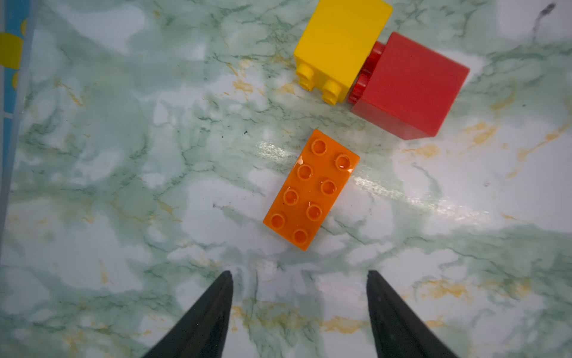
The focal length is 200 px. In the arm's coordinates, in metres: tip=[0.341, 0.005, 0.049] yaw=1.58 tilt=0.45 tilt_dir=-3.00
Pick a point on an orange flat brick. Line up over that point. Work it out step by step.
Orange flat brick: at (310, 188)
Spot straight below the gripper: (298, 252)
Error right in the picture: about 0.008 m
Error up in the picture: about 0.038 m
Picture right, in the arm's axes = (cos(yaw), sin(yaw)) = (cos(1.58), sin(1.58)) = (-0.009, 1.000)
Picture up, in the arm's axes = (-sin(yaw), cos(yaw)) = (-1.000, -0.009)
Move = error right * picture right + error up * picture up = 0.008 * (-0.009, 1.000) + 0.038 * (-1.000, -0.009) = (-0.038, 0.008) m
Goal = tip + move = (0.341, 0.005) + (-0.038, 0.008) = (0.303, 0.013) m
Distance to move = sqrt((-0.038)^2 + 0.008^2) = 0.039 m
Lined up before the move (within 0.02 m)? 0.039 >= 0.02, so no
